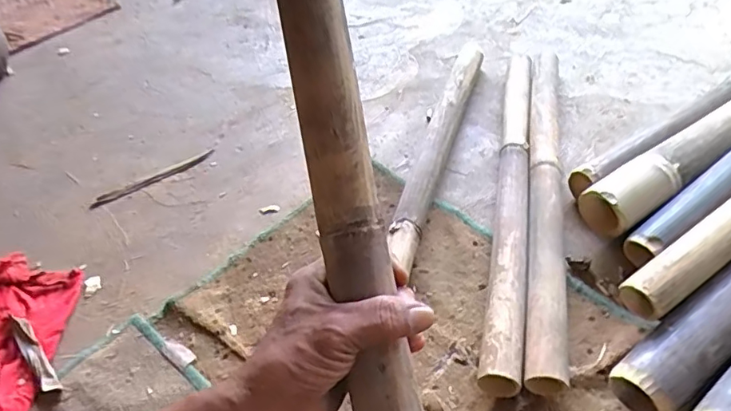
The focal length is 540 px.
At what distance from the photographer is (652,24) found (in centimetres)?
108.9

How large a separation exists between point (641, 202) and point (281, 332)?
0.52m

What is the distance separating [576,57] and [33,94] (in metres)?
1.11

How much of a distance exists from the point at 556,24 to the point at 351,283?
3.225ft

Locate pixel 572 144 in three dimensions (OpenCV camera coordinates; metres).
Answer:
(0.334, -0.099, 0.861)

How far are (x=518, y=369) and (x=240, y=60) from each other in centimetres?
91.2

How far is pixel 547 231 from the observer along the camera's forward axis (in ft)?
2.28

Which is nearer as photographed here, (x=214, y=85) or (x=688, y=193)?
(x=688, y=193)

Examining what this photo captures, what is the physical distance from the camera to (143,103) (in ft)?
3.63

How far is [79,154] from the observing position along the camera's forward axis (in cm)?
101.2

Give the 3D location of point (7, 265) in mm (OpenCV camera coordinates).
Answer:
(-535, 90, 813)

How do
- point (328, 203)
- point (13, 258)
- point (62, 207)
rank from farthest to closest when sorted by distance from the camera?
point (62, 207) > point (13, 258) > point (328, 203)

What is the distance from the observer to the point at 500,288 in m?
0.65

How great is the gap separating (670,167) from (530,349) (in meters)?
0.32

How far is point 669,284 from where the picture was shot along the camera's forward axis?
1.837 feet

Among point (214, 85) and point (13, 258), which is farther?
point (214, 85)

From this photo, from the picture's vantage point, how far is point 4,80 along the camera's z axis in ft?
3.86

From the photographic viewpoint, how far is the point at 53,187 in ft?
3.13

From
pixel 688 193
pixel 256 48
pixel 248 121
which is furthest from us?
pixel 256 48

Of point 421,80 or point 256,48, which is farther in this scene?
point 256,48

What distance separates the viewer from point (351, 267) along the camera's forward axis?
0.36 metres

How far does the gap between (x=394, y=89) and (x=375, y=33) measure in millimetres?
216

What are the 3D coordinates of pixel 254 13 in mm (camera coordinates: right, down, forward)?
(-269, -465, 1309)
